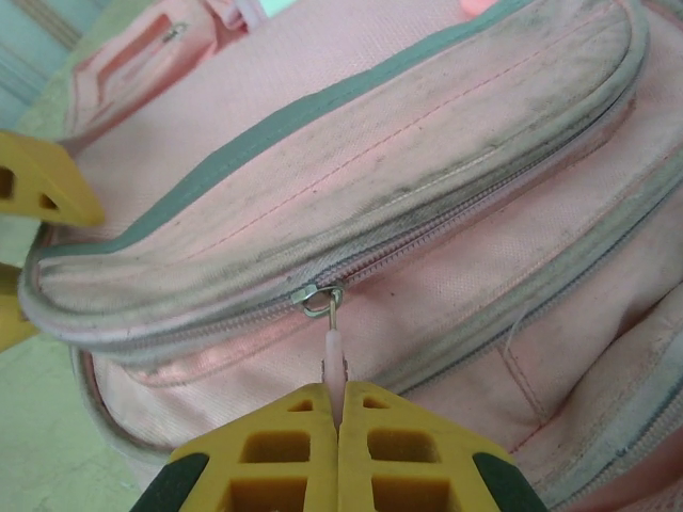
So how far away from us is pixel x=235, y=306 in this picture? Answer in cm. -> It's about 12.7 centimetres away.
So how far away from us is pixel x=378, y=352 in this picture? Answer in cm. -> It's about 12.8 centimetres away.
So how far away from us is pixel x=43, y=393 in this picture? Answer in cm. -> It's about 32.4 centimetres away.
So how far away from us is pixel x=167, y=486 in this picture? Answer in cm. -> It's about 5.6 centimetres away.
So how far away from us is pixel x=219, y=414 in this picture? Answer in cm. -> It's about 13.1 centimetres away.
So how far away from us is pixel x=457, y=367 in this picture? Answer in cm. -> It's about 12.6 centimetres away.
